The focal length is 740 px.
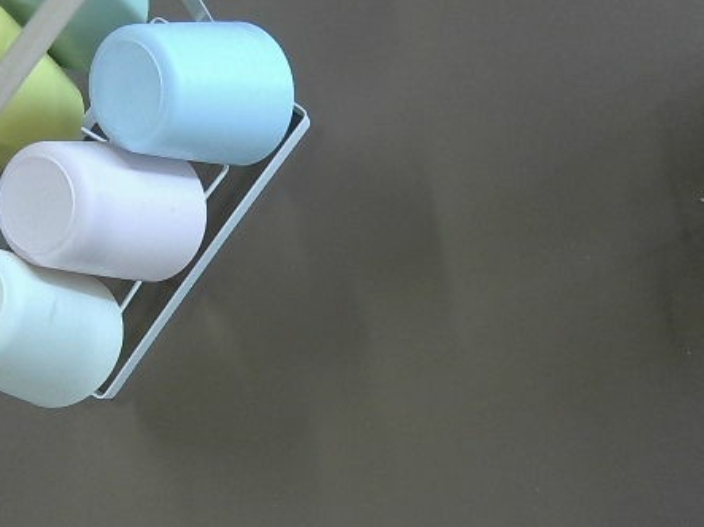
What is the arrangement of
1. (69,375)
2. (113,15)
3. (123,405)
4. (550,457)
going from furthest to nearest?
(123,405) → (550,457) → (113,15) → (69,375)

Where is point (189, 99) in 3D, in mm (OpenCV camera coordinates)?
(-74, -75, 339)

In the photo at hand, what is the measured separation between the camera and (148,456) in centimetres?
45.7

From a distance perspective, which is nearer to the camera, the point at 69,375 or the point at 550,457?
the point at 69,375

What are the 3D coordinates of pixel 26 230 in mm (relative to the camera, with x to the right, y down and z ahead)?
(-149, -15, 333)

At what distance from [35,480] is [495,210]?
34.0 cm

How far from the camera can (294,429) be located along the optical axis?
450 millimetres

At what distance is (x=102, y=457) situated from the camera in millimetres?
460

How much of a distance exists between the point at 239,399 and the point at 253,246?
0.098 metres

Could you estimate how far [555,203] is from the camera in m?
0.460

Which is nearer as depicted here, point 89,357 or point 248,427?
point 89,357

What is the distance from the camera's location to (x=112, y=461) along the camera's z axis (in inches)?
18.05

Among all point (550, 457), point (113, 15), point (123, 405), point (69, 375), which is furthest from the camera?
point (123, 405)

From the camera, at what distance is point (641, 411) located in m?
0.431

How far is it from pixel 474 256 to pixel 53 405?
0.258 m

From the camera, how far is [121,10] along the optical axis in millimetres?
400

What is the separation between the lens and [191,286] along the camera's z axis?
1.558ft

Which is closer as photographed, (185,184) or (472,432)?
(185,184)

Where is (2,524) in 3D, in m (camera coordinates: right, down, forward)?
(-0.226, 0.169, 0.458)

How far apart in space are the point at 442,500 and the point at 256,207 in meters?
0.217

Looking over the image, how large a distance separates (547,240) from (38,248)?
0.289 m

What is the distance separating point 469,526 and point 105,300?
0.243m

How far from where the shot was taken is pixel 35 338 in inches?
13.01
